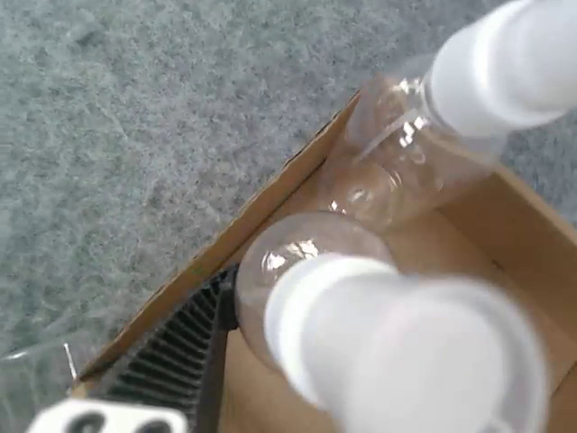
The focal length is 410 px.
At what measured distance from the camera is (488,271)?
202 millimetres

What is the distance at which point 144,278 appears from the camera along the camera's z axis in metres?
0.18

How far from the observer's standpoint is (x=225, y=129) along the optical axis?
0.21 m

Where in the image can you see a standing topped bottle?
(397, 153)

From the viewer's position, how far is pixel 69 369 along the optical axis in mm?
170

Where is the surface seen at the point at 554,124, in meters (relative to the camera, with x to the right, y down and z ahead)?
(0.144, -0.052, 0.228)

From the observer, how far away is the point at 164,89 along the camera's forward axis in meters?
0.21

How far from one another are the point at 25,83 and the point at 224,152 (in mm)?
102

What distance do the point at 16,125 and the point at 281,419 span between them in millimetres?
183

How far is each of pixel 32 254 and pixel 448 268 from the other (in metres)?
0.19

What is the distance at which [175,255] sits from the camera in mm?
188

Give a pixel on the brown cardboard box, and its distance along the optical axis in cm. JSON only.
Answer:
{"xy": [271, 203], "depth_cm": 17.8}

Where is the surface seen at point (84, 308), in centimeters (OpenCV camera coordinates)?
(-9.2, 4.0, 17.7)

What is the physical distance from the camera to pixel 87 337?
0.17 meters

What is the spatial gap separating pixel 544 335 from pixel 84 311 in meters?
0.21

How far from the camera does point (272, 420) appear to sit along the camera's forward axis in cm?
17.8
